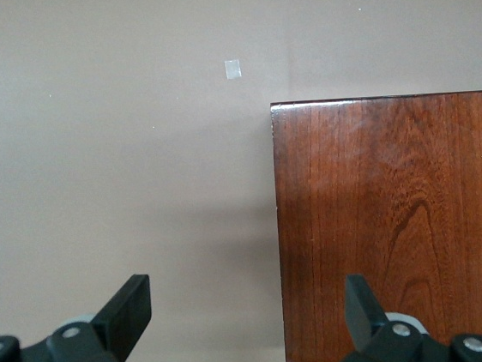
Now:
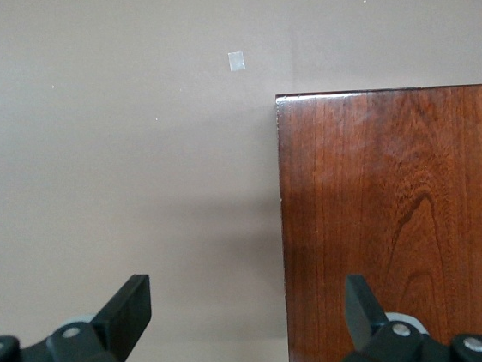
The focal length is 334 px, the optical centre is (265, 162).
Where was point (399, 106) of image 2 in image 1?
[393, 114]
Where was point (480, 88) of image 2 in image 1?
[474, 95]
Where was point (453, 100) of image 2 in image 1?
[447, 107]
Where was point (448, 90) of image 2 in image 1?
[443, 97]
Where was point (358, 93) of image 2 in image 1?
[353, 101]
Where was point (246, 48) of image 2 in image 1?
[242, 56]
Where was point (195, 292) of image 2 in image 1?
[193, 300]
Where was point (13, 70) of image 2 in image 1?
[10, 80]
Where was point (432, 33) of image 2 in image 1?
[427, 39]
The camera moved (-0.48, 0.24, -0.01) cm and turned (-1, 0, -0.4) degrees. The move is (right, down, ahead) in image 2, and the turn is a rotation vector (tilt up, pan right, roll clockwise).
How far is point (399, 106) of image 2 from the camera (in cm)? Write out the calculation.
In image 1: (393, 114)
Lens distortion: small
With the camera's turn undone = (393, 114) rotated by (1, 0, 0.4) degrees = (394, 109)
Parallax in x = 394 - 399 = -5 px, too small to triangulate
Depth ≈ 34.7 cm
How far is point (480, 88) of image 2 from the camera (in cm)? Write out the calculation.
In image 1: (474, 95)
Lens distortion: small
With the camera's turn undone = (474, 95) rotated by (1, 0, 0.4) degrees = (475, 90)
Parallax in x = 475 - 480 = -5 px, too small to triangulate
Depth ≈ 34.4 cm
